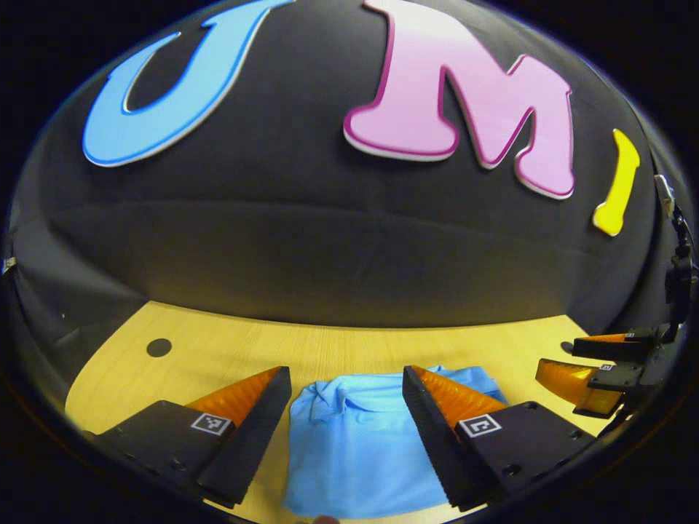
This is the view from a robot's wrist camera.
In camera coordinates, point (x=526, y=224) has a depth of 245 millimeters.
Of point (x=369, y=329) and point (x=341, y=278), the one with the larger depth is point (x=369, y=329).
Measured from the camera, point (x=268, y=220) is 234 millimeters away.
